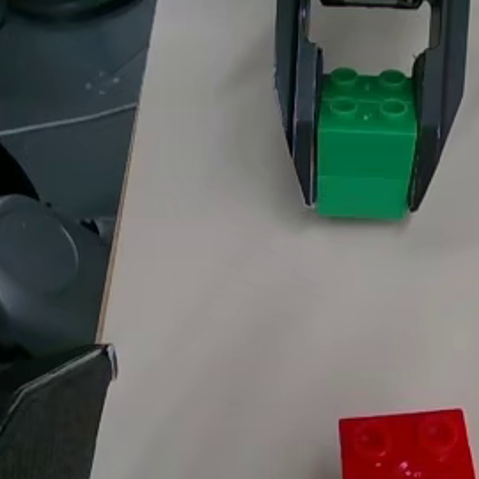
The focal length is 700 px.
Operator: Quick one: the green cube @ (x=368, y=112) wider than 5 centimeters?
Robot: No
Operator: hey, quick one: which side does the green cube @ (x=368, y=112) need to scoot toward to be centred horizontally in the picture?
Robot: Left
